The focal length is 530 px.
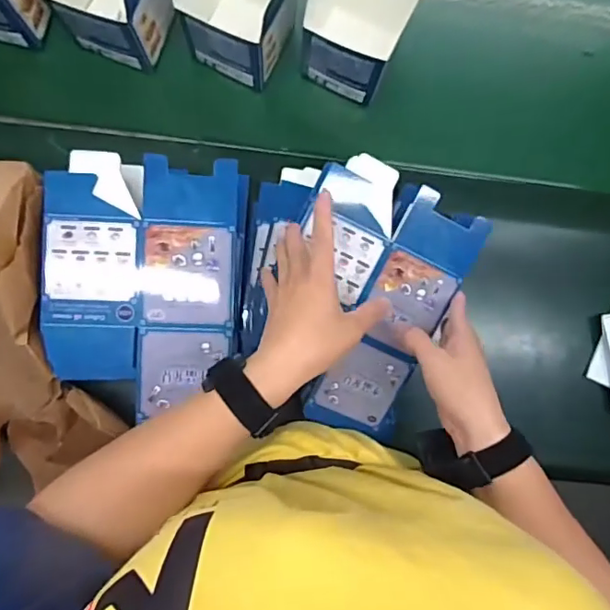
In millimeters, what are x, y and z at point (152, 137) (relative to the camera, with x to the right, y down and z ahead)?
(-157, -172, 548)

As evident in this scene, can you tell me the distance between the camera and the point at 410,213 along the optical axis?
1.549 ft

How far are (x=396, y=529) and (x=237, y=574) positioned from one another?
8.2 cm

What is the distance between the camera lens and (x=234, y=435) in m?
0.356

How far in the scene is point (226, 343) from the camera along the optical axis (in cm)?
46.3

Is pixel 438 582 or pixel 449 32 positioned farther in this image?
pixel 449 32

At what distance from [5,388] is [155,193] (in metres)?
0.251

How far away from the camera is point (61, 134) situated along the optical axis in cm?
53.3

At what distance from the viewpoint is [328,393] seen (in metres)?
0.506

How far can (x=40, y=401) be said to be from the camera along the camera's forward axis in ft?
1.687

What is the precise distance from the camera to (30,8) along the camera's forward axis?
49.9 cm

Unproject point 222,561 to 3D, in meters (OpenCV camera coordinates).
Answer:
(-0.034, 0.106, 0.220)

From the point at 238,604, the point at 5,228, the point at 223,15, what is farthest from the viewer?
the point at 223,15

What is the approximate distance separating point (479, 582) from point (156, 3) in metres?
0.528

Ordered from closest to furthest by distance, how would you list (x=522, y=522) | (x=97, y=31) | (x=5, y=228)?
(x=522, y=522)
(x=5, y=228)
(x=97, y=31)

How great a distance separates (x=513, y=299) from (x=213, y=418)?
0.386 metres

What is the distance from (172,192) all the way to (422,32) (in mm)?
329

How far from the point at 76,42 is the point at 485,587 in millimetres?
574

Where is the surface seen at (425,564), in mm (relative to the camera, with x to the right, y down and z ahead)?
(52, 113, 232)

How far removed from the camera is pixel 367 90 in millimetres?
532

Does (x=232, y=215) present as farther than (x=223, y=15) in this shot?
No

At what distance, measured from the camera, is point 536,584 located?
0.752ft

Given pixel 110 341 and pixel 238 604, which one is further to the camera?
pixel 110 341
